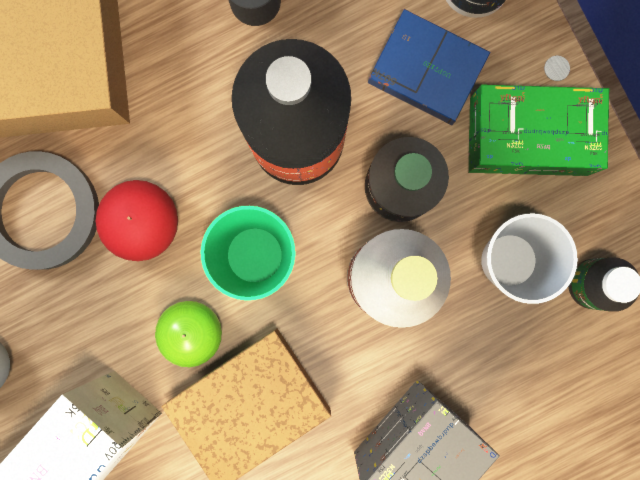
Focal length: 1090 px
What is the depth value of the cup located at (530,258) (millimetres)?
Close to 1020 mm.

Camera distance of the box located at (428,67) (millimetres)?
I'd estimate 1002 mm.

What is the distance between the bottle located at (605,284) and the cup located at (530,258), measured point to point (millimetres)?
Roughly 109 mm.

